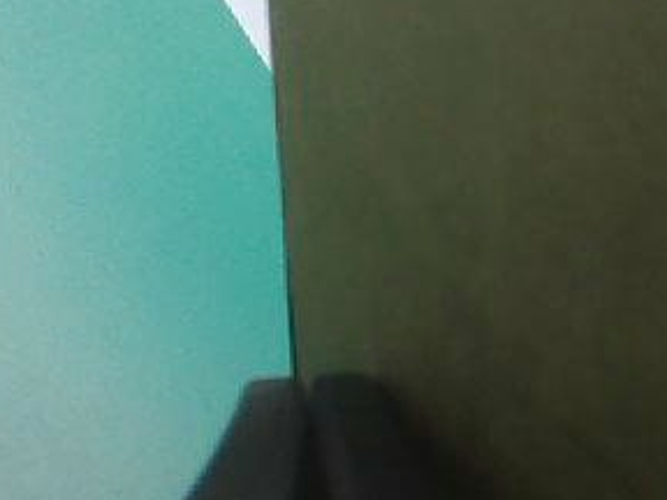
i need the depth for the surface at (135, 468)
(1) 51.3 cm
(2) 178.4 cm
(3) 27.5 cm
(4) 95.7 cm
1
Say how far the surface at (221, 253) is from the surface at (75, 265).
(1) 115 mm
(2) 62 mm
1
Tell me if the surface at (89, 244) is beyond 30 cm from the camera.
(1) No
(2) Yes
2
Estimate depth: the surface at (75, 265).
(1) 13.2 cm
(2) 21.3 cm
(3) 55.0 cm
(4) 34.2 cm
3
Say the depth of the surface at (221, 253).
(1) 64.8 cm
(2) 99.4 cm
1
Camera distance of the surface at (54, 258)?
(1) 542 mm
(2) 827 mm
1
